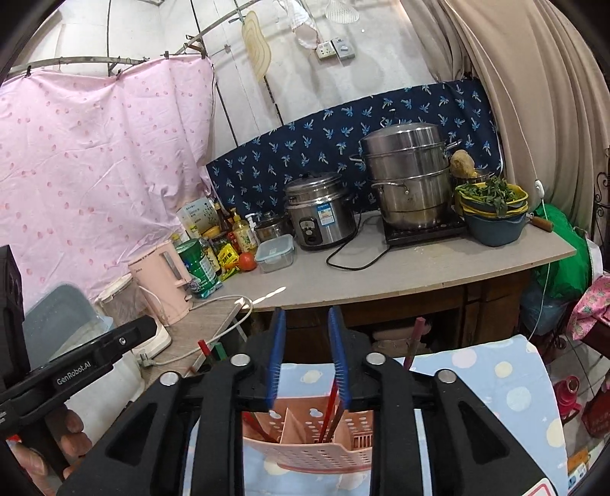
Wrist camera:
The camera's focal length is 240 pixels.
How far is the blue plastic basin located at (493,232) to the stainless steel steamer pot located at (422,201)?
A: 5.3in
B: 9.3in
B
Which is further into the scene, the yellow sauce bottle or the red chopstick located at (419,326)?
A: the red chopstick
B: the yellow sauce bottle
B
